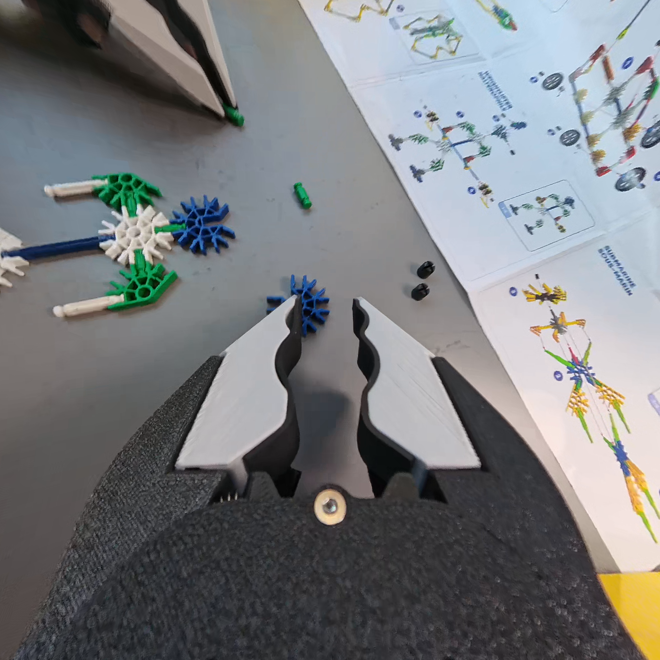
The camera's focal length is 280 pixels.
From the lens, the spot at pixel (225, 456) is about 6.4 cm away.
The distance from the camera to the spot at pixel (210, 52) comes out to 17.2 cm.
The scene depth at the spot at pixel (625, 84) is 21.5 cm.
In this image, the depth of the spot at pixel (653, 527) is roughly 16.5 cm.
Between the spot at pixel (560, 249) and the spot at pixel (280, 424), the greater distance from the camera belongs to the spot at pixel (560, 249).
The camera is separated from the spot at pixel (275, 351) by 9.7 cm.
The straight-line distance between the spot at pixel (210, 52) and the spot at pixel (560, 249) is 27.4 cm.
